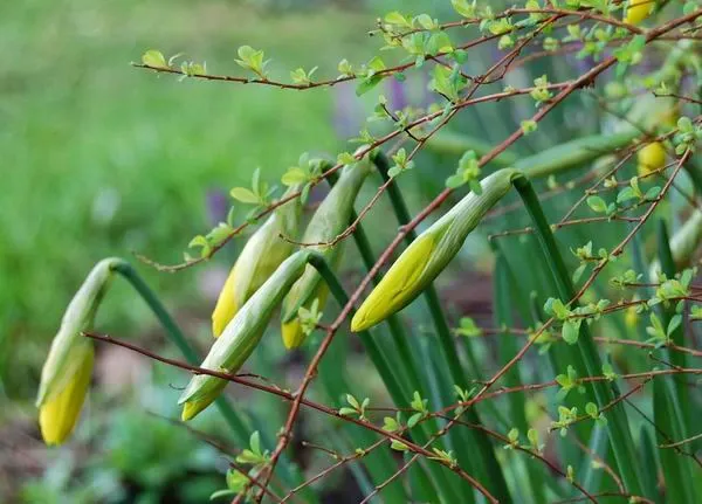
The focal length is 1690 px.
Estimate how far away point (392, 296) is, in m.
0.461
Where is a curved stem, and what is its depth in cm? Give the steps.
Location: (180, 345)
Opposite edges: (122, 261), (246, 443)
Span in the image = √((246 − 122)² + (443 − 261)²) = 220 px
Physical span ≈ 7.8 cm
Distance from the camera = focal length × physical span ÷ span in the image = 1690 × 7.8 ÷ 220 = 59.9 cm
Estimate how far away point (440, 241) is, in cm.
46.6
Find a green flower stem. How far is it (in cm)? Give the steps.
Location: (585, 343)
Opposite edges: (522, 177), (639, 492)
Span in the image = √((639 − 522)² + (492 − 177)²) = 336 px
Physical span ≈ 10.2 cm
Distance from the camera = focal length × physical span ÷ span in the image = 1690 × 10.2 ÷ 336 = 51.3 cm
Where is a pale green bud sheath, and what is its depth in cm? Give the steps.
Location: (322, 233)
Opposite edges: (284, 343), (366, 158)
Span in the image = √((366 − 284)² + (343 − 158)²) = 202 px
Physical span ≈ 6.1 cm
Distance from the camera = focal length × physical span ÷ span in the image = 1690 × 6.1 ÷ 202 = 51.0 cm
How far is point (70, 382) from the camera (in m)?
0.556
